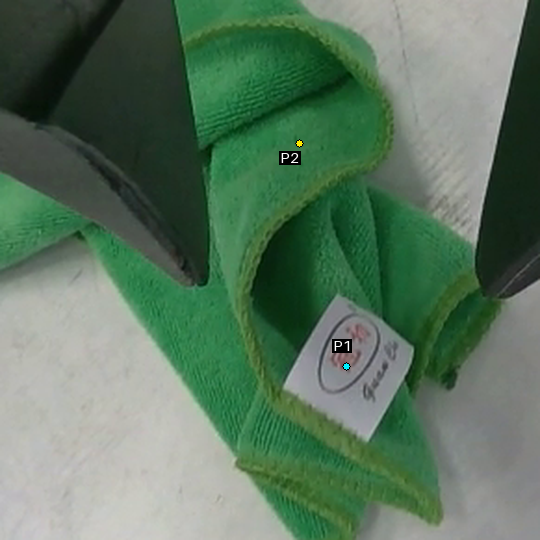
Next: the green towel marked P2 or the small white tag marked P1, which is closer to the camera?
Pretty sure it's the small white tag.
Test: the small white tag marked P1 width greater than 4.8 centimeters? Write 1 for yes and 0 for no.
0
